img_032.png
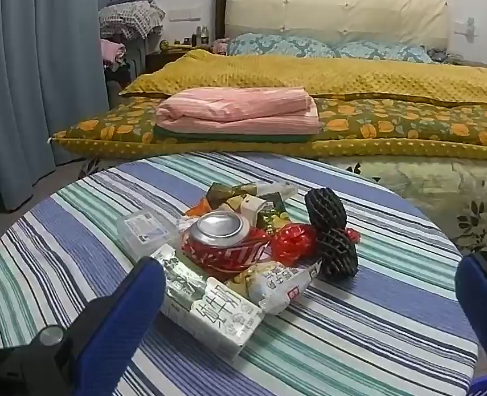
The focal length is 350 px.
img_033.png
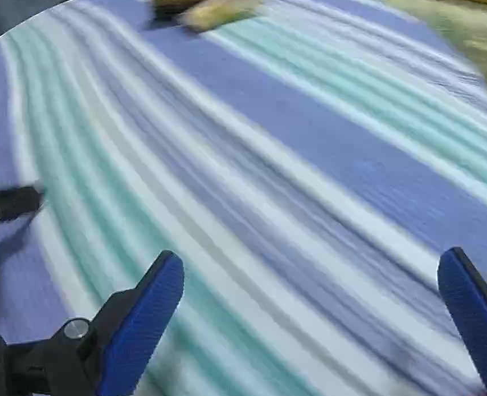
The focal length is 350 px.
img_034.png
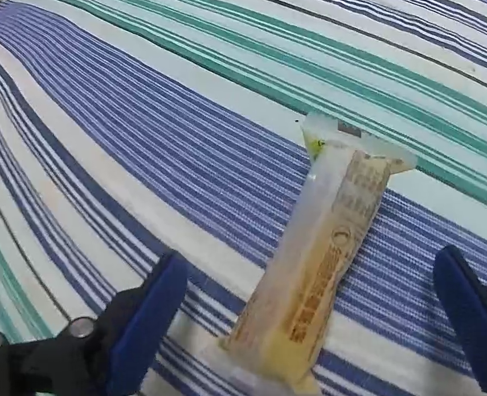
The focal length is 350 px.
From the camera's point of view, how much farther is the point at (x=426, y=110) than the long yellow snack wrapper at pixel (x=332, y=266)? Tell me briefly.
Roughly 1.6 inches farther from the camera.
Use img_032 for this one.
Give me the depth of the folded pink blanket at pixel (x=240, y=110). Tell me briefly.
Around 27.2 inches.
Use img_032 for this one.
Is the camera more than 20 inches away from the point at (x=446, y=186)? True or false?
true
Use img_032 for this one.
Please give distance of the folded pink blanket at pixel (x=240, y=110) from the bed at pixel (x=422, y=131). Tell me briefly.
approx 16.0 inches
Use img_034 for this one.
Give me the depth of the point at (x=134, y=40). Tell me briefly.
About 8.0 inches from the camera.
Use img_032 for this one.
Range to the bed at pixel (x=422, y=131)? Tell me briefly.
Approximately 27.5 inches.
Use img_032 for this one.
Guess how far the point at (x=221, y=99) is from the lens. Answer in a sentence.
I'd estimate 29.4 inches.
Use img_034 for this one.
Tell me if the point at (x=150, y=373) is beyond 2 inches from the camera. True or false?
true
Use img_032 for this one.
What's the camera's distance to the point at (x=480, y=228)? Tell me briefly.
Roughly 28.6 inches from the viewpoint.
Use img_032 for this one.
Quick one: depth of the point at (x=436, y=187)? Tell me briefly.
Maybe 27.4 inches.
